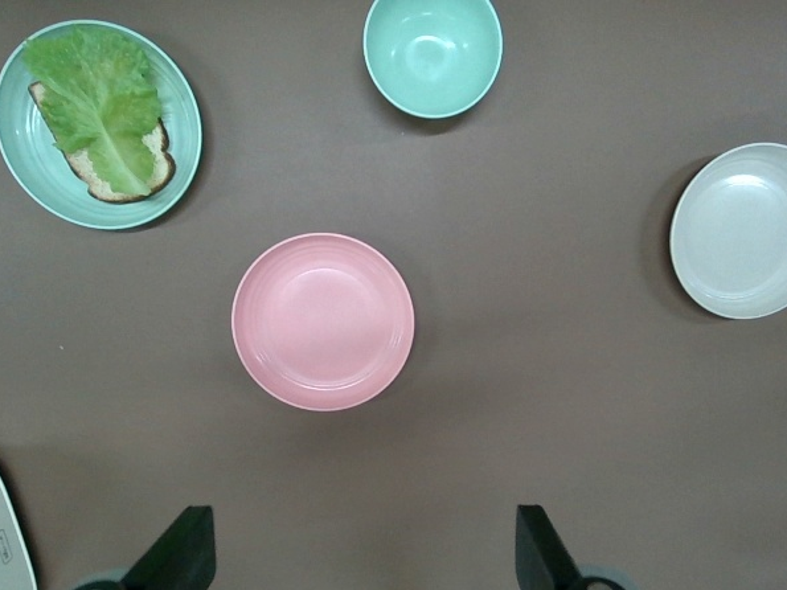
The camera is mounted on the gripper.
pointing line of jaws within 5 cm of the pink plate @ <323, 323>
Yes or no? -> No.
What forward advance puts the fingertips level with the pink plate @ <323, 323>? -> Roughly 42.1 cm.
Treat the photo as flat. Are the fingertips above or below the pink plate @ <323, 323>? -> Below.
